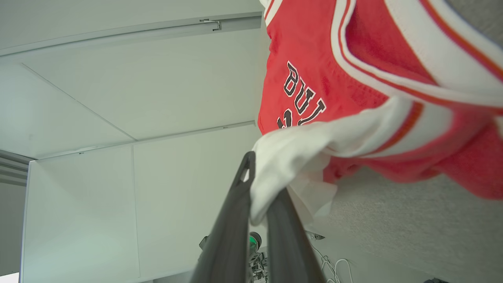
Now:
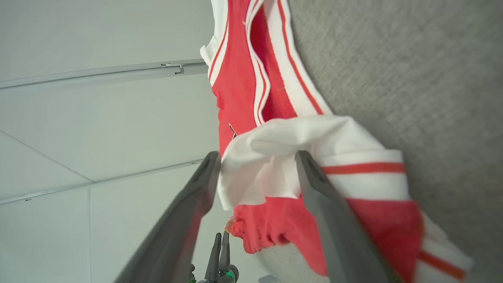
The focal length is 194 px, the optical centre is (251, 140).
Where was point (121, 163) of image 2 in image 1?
[160, 124]
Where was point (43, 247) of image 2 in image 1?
[95, 194]
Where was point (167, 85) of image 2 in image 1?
[204, 43]
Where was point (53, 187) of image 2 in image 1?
[102, 143]
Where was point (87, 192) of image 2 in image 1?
[130, 149]
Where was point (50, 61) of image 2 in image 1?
[97, 17]
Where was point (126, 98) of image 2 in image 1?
[165, 56]
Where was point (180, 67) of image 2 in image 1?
[218, 23]
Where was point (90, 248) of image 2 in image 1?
[135, 197]
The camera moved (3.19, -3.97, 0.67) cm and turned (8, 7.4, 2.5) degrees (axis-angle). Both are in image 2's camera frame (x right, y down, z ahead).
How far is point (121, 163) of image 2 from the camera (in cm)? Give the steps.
Match in image 1: (160, 124)
Lens distortion: small
Without the rotation = (160, 124) rotated by (-8, -7.4, -2.5) degrees = (127, 156)
Shift in y = 156 − 163 = -7 px, too small to triangulate
Depth by eye ≈ 98.7 cm
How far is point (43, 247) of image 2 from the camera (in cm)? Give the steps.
Match in image 1: (95, 194)
Lens distortion: too large to triangulate
Depth by eye ≈ 87.9 cm
